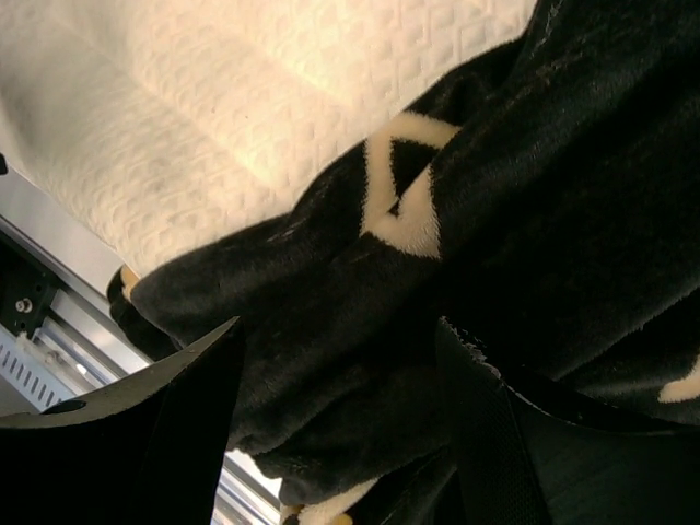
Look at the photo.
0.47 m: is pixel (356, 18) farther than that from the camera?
no

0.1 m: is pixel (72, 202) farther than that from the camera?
yes

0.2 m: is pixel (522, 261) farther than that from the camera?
no

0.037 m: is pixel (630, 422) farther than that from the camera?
yes

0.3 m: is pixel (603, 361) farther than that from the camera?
no

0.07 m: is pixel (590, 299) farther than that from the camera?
yes

